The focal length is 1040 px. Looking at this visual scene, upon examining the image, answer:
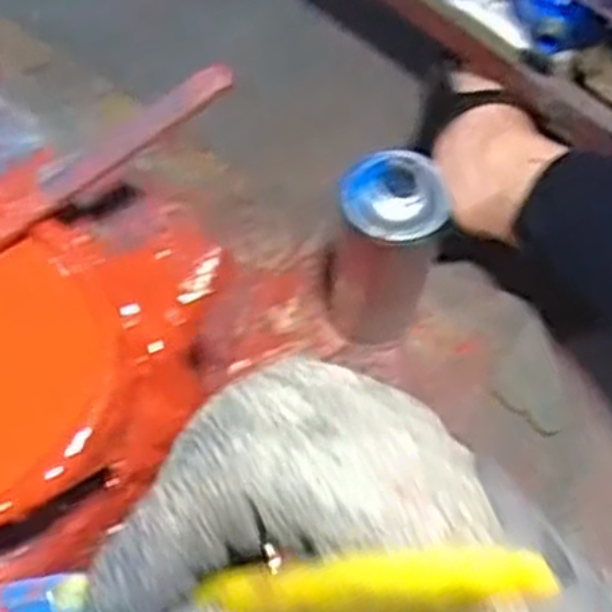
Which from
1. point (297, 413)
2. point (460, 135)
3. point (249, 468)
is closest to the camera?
point (249, 468)

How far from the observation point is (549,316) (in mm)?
782

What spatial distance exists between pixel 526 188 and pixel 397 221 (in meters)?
0.110

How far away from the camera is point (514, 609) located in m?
0.196

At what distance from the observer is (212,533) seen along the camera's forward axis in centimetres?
19.9

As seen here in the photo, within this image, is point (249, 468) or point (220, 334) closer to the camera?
point (249, 468)

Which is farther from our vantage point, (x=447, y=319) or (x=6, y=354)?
(x=447, y=319)

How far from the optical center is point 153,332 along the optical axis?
0.559 metres

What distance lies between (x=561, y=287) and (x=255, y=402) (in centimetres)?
57.4

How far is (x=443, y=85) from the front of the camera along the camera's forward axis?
798 millimetres

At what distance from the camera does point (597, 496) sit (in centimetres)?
72.2

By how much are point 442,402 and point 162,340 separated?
0.906ft

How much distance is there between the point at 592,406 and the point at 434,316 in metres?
0.133

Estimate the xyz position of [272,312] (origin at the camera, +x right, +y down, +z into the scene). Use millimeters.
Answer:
(-24, 5, 769)

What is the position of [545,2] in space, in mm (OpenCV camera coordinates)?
(169, -215, 735)

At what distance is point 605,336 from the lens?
2.421ft

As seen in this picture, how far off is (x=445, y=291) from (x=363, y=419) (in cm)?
57.0

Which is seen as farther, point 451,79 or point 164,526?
point 451,79

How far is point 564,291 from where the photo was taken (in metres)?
0.758

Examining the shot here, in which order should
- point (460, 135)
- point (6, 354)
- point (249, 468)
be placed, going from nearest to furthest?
point (249, 468) → point (6, 354) → point (460, 135)

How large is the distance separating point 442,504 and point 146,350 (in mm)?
369

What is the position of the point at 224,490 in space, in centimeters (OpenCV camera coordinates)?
(-1.5, 3.5, 19.7)

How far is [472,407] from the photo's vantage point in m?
0.760
